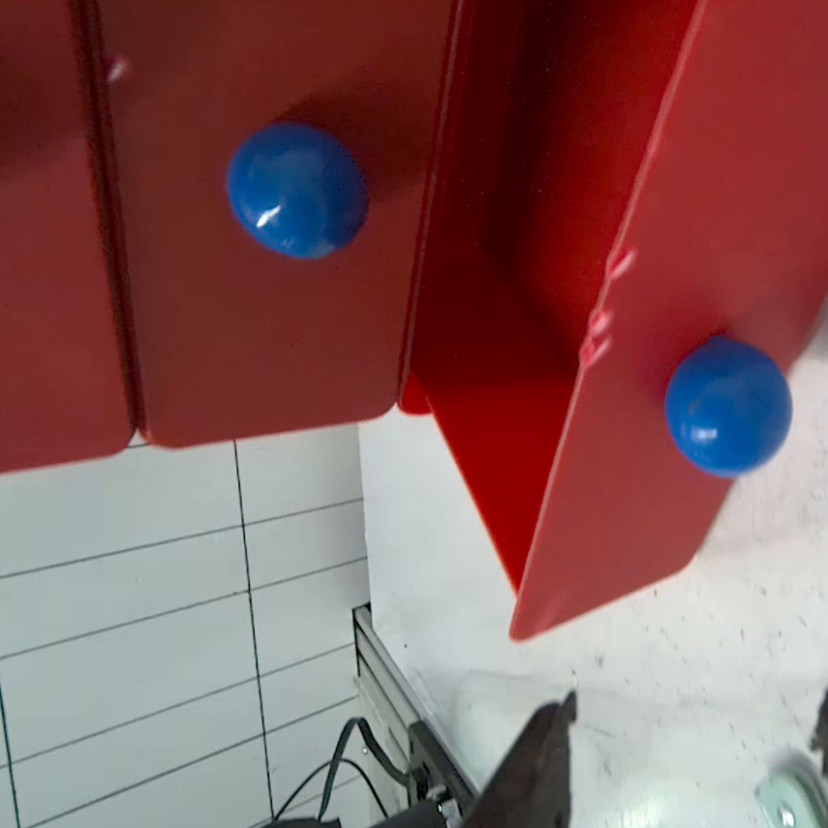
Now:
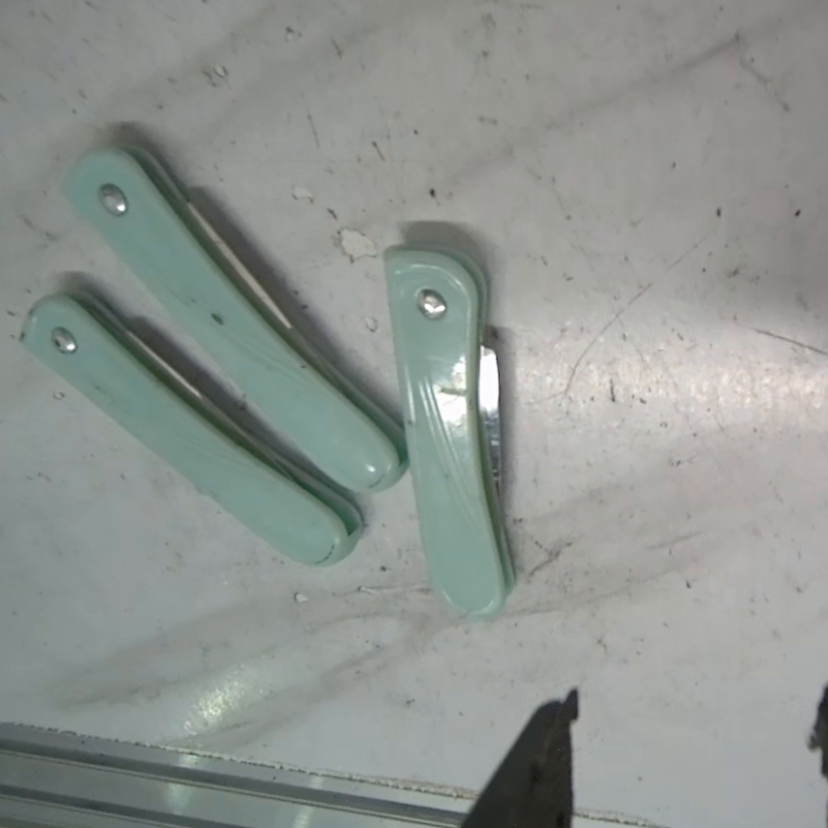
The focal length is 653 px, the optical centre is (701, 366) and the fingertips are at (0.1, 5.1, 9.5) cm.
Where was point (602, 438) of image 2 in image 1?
out of view
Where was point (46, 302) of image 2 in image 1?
[783, 775]
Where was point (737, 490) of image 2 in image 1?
out of view
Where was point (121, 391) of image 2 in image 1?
out of view
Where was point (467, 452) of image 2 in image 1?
out of view
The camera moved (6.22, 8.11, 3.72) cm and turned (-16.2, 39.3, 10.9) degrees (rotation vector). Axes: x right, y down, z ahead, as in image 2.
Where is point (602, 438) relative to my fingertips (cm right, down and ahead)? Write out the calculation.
In image 1: out of view, so can't triangulate
Estimated depth ≈ 16.1 cm
Right of the camera ≈ -2.4 cm
Down from the camera ≈ 1.6 cm
From the fingertips = (right, down, depth) - fingertips = (-2.4, 1.6, 16.1) - (0.1, 5.1, 9.5) = (-2.5, -3.5, 6.6) cm
Between the fingers? no
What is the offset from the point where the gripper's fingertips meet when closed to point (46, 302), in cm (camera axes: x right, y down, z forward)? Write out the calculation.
In image 1: (783, 775)
Lens distortion: small
Corrected for the turn = (783, 775) rotated by (16.2, -39.3, -10.9) degrees = (378, 601)
Disparity in x = 378 - 46 = 332 px
Pixels from centre = 378 - 701 = -323 px
Depth = (focal length × move right - pixels from centre × move ahead) / disparity = (653 × 6.22 - (-323) × 3.72) / 332 = (4061.66 - (-1201.56)) / 332 = 5263.22 / 332 = 15.9 cm
Right of the camera = (x - centre x) × depth / focal length = (46 - 701) × 15.9 / 653 = -15.9 cm
Down from the camera = (y - centre y) × depth / focal length = (302 - 366) × 15.9 / 653 = -1.6 cm
From the fingertips = (right, down, depth) - fingertips = (-15.9, -1.6, 15.9) - (0.1, 5.1, 9.5) = (-16.0, -6.7, 6.4) cm
Between the fingers? no
